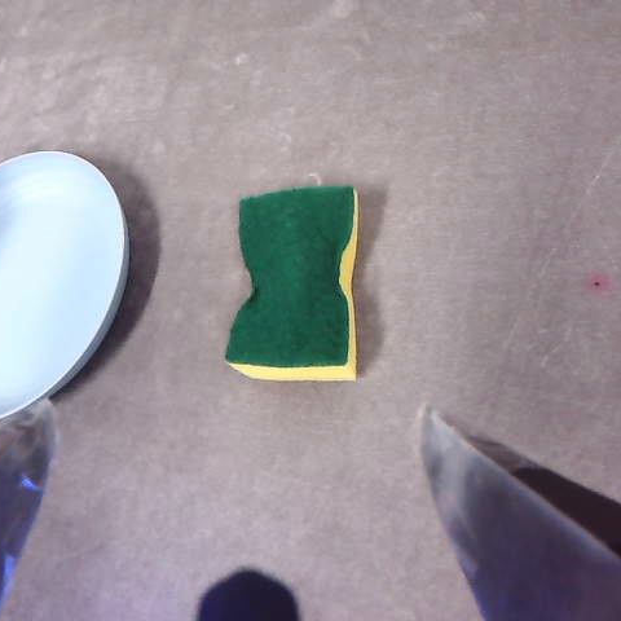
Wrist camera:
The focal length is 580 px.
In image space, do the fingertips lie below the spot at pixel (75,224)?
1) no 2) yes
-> 2
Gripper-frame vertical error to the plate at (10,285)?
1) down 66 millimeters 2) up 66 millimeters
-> 1
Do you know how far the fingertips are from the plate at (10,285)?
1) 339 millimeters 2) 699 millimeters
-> 1
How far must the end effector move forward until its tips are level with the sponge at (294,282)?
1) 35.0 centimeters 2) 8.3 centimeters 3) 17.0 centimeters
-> 3
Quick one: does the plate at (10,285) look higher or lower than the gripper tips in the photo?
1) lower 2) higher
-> 2
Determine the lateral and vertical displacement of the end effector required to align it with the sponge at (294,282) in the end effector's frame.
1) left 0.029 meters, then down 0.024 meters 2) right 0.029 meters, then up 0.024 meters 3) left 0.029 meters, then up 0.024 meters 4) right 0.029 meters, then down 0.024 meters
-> 4
